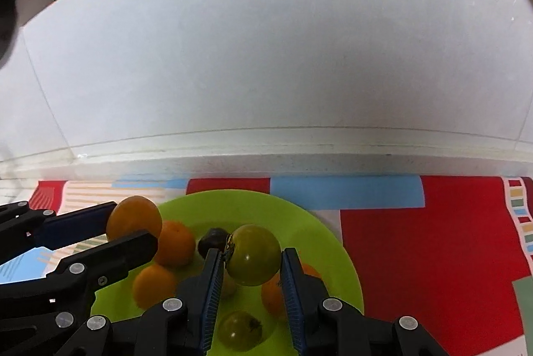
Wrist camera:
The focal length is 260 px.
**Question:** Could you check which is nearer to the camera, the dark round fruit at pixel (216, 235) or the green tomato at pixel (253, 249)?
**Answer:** The green tomato.

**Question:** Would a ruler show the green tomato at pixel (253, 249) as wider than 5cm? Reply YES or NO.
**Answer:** NO.

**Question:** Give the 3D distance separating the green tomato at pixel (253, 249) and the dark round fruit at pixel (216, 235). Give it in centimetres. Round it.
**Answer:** 9cm.

